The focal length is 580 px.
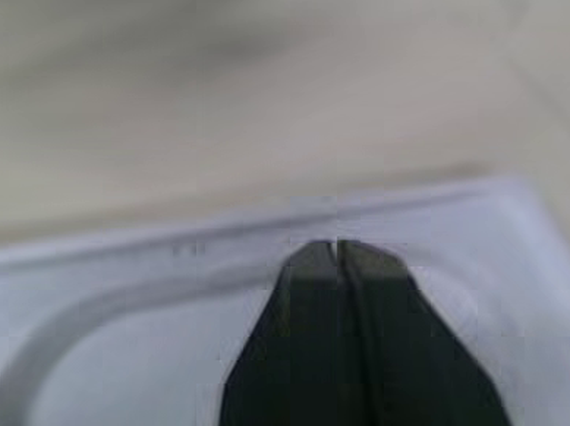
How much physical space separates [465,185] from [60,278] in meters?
0.14

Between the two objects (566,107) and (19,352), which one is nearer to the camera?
(19,352)

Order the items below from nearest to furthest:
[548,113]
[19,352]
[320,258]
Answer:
[320,258] → [19,352] → [548,113]

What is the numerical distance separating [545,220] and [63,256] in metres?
0.16

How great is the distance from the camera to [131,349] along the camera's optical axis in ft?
0.49

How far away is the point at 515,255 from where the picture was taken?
0.19 m

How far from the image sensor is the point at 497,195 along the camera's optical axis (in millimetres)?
206

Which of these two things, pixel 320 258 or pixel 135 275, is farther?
pixel 135 275

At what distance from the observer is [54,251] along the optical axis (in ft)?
0.53

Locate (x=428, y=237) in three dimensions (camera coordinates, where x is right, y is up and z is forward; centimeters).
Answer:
(4.7, -0.8, 18.9)

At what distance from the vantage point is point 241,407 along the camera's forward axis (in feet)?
0.21

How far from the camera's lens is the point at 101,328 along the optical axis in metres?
0.15

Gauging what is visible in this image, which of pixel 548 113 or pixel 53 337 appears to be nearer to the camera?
pixel 53 337

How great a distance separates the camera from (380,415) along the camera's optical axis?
0.199ft

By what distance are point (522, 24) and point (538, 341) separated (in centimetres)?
17.2

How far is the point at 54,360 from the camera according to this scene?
5.66 inches

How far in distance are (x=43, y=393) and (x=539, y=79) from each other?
23.0cm

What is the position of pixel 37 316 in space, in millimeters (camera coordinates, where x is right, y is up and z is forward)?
(-65, -27, 150)

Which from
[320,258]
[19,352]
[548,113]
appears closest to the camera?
[320,258]

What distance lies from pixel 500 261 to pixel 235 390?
0.475ft

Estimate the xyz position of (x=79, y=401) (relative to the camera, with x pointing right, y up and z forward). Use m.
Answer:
(-0.049, -0.046, 0.138)

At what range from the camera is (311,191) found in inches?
7.55
